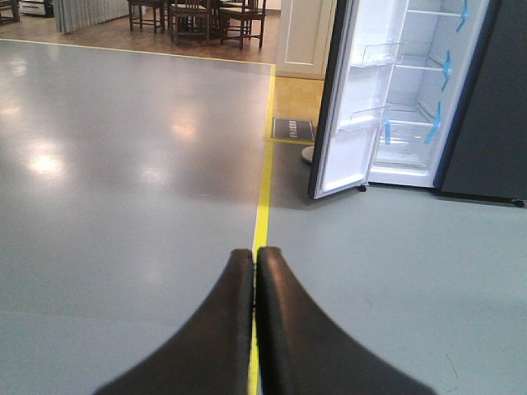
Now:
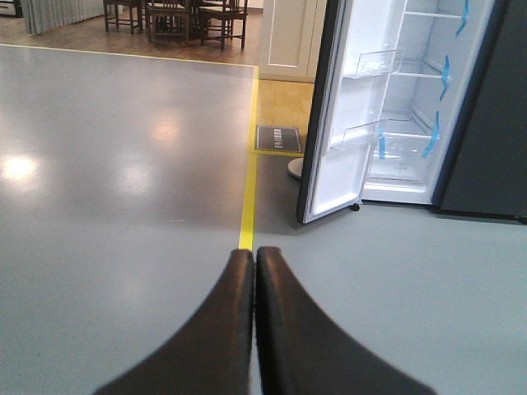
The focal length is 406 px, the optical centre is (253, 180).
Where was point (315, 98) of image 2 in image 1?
[326, 87]
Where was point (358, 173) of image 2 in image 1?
[365, 155]
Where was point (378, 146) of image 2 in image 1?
[384, 133]
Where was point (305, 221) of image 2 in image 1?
[315, 197]
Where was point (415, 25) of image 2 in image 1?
[419, 22]
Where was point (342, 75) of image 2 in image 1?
[350, 64]
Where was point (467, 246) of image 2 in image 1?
[463, 223]
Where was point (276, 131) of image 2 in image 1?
[291, 122]
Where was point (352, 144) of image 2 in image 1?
[359, 127]
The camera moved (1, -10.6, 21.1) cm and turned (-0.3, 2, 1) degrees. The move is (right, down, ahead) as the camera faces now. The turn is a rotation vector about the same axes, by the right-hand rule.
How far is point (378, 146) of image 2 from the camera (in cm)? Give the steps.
In image 1: (384, 133)
Lens distortion: small
With the camera's turn undone = (384, 133) rotated by (0.3, -2, -1) degrees = (368, 129)
Disparity in y = 129 - 146 = -17 px
Pixels from centre = 129 - 180 = -51 px
Depth = (focal length · move down - pixels from centre · move ahead) / disparity = (406 · (-10.6) - (-51) · 21.1) / (-17) = (-4303.6 - (-1076.1)) / (-17) = -3227.5 / (-17) = 189.9 cm
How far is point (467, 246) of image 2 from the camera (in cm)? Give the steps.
In image 1: (463, 223)
Lens distortion: small
With the camera's turn undone = (463, 223) rotated by (0.3, -2, -1) degrees = (446, 217)
Disparity in y = 217 - 246 = -29 px
Pixels from centre = 217 - 180 = 37 px
Depth = (focal length · move down - pixels from centre · move ahead) / disparity = (406 · (-10.6) - 37 · 21.1) / (-29) = (-4303.6 - 780.7) / (-29) = -5084.3 / (-29) = 175.3 cm
